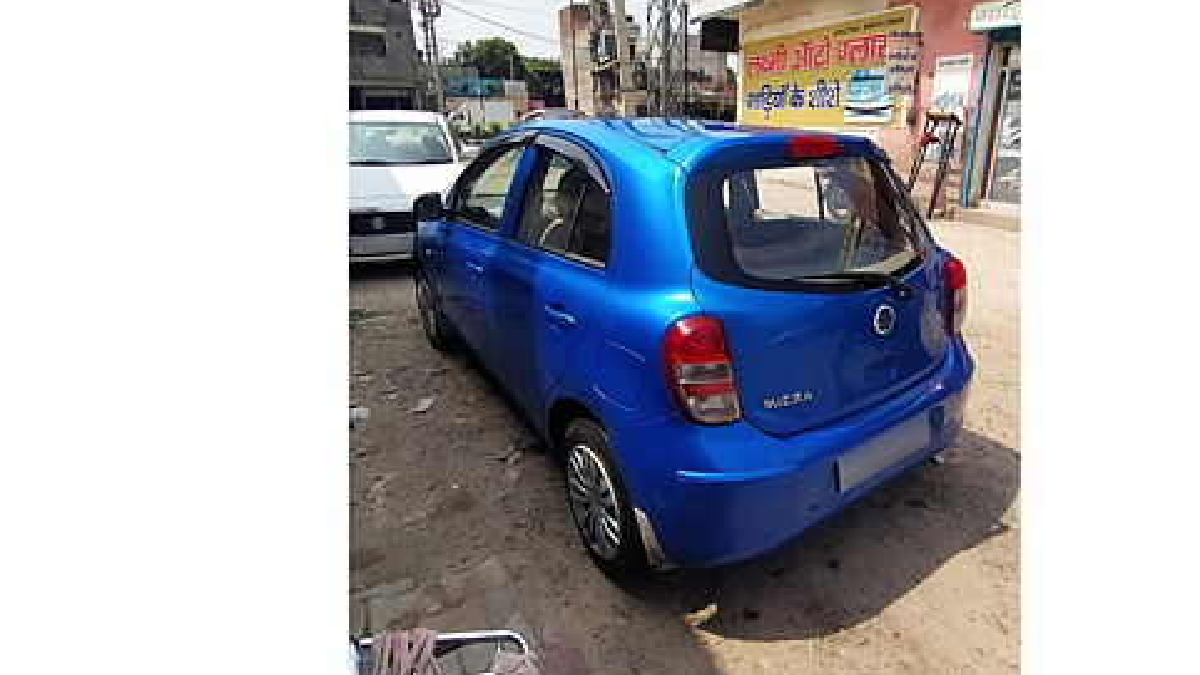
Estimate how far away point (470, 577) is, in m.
2.16
